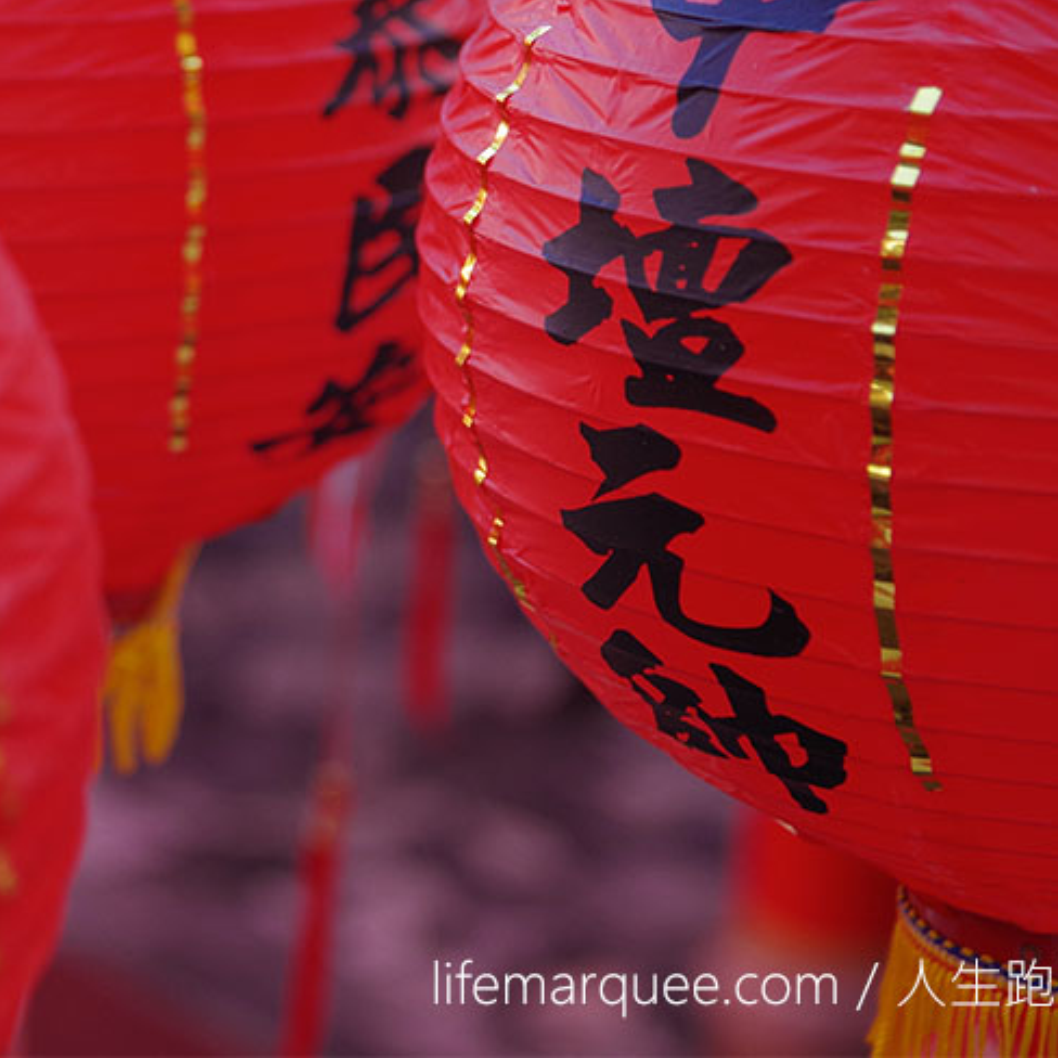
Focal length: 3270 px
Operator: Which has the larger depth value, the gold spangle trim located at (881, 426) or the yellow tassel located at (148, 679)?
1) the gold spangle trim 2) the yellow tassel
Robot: 2
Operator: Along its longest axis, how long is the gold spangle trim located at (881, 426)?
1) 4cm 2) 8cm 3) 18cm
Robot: 3
